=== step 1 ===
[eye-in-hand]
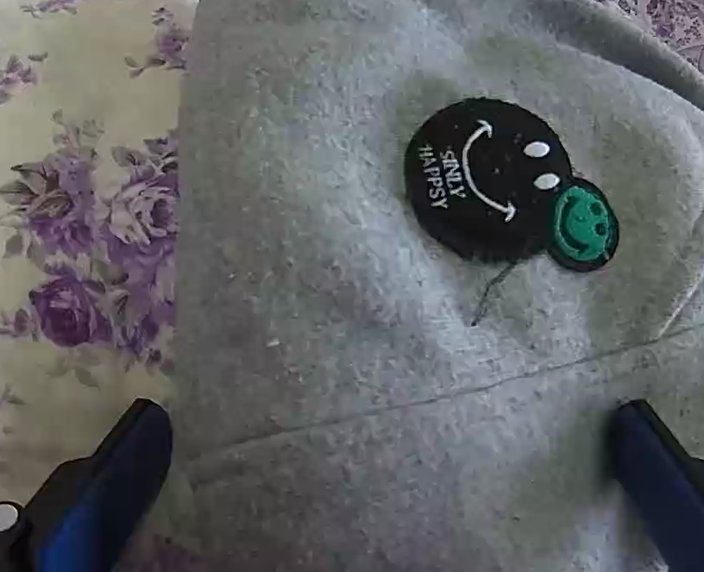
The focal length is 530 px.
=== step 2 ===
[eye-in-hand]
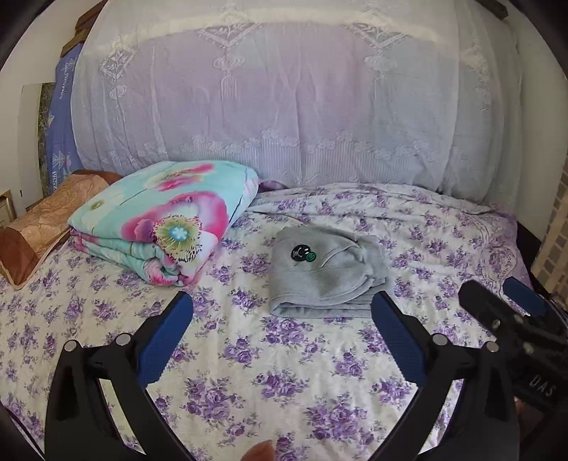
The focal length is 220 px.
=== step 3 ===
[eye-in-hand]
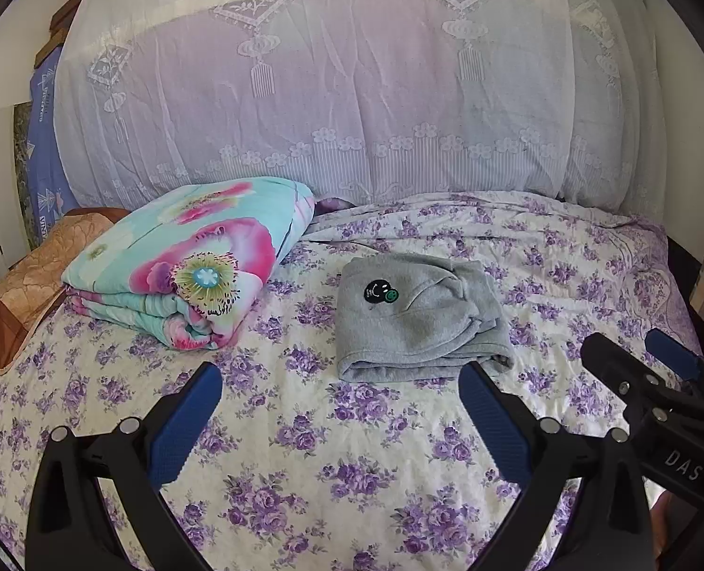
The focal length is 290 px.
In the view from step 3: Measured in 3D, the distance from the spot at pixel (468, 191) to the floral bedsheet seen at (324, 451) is 22 inches.
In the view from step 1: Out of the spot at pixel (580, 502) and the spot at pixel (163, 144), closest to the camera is the spot at pixel (580, 502).
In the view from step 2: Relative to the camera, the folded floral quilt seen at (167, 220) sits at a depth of 15 inches.
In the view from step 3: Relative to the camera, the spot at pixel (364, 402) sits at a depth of 13 inches.
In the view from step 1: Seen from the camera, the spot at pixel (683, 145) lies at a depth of 5 inches.
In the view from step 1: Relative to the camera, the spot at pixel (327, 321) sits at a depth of 4 inches.
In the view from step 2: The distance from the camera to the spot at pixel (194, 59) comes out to 18 inches.
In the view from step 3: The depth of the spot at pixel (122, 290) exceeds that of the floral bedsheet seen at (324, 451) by 3 inches.
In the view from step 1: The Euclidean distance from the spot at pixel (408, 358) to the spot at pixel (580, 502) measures 2 inches.
